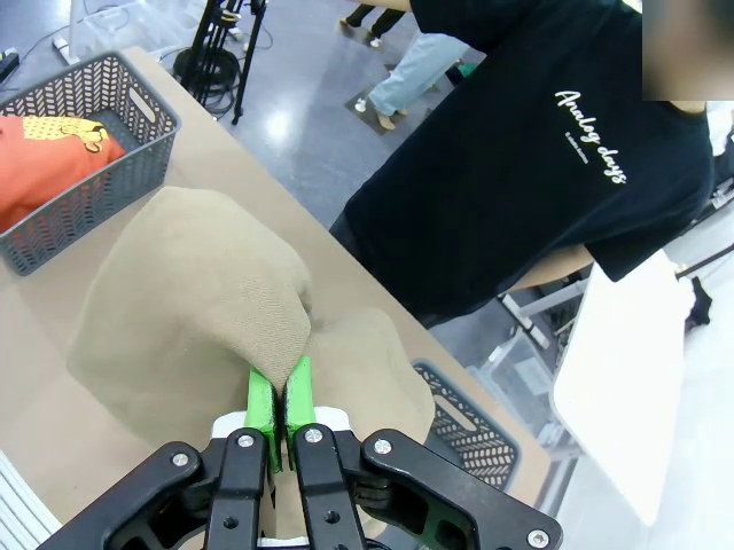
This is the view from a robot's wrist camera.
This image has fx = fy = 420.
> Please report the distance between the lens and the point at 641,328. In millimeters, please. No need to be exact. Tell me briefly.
Looks like 1087 mm.
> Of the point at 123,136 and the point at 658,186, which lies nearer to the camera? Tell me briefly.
That's the point at 658,186.
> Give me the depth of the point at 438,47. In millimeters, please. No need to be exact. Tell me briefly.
1721 mm from the camera.
